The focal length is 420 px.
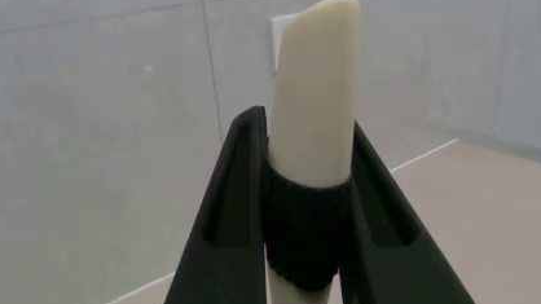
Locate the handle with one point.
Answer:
[313, 78]

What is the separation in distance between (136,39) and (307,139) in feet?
1.30

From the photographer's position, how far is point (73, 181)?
1.491 ft

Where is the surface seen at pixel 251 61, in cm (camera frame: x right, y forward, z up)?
(-2.4, 52.8, 11.3)

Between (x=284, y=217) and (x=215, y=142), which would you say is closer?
(x=284, y=217)

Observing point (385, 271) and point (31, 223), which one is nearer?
point (385, 271)

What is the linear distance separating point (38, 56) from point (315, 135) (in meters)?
0.39

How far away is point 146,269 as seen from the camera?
552 mm

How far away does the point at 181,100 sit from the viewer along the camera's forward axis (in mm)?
490

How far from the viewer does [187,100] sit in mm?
494

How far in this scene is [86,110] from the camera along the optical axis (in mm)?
433

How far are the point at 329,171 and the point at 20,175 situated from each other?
1.395 ft

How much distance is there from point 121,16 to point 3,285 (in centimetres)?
31.4

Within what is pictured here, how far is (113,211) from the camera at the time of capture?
1.624ft

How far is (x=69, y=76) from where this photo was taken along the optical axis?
0.41 meters

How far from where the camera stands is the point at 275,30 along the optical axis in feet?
1.74

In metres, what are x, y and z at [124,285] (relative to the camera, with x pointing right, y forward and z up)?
(-0.187, 0.542, -0.170)
